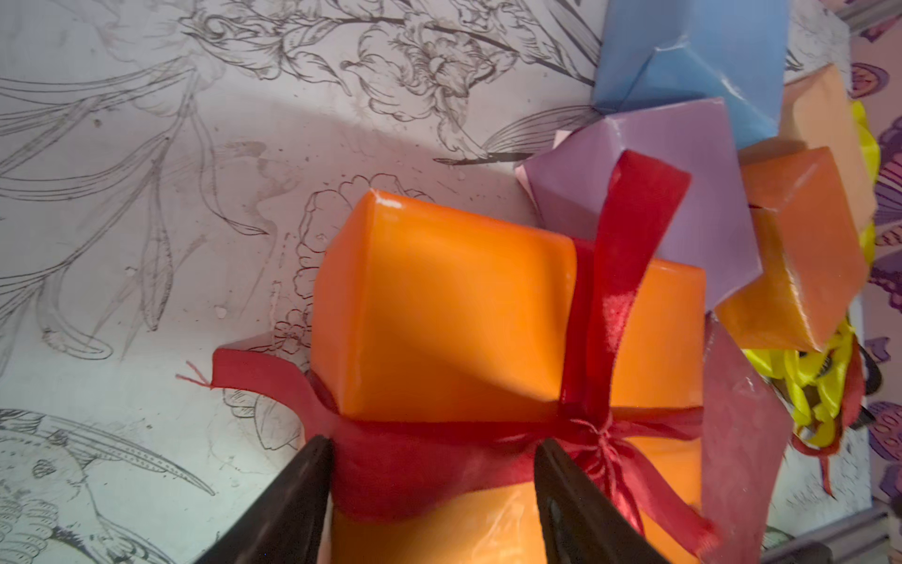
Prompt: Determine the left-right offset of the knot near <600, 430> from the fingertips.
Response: 57 millimetres to the right

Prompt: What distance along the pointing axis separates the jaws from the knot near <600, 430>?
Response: 13 millimetres

